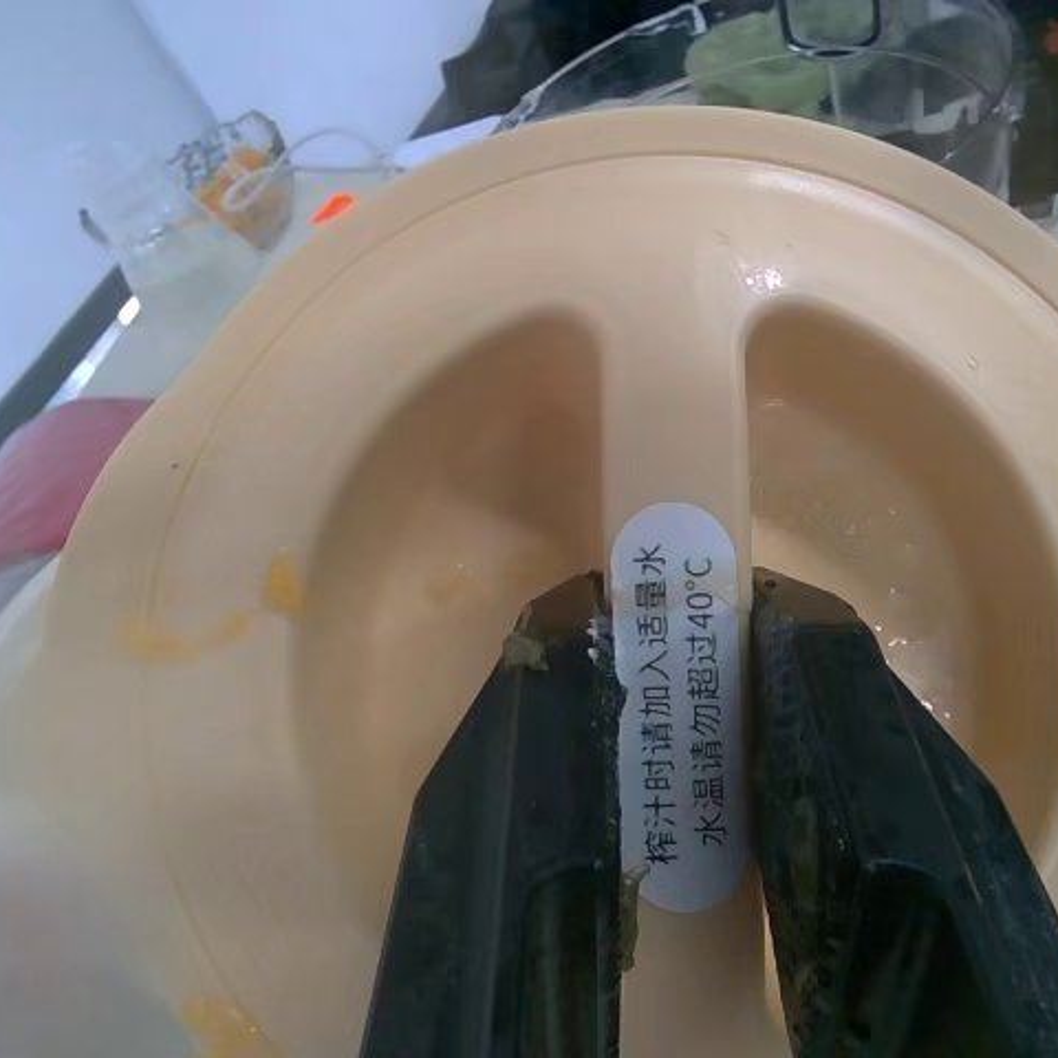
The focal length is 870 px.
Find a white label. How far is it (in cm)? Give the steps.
Pixel: (673, 556)
Edges: (671, 503), (688, 910)
Apparent size = sqrt((688 - 671)**2 + (910 - 503)**2) = 407 px
Actual size ~ 4.0 cm
Distance from the camera = focal length * actual size / apparent size = 870 * 4.0 / 407 = 8.6 cm
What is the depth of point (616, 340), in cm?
9.9
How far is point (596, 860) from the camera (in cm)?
6.1
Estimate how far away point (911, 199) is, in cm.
11.0
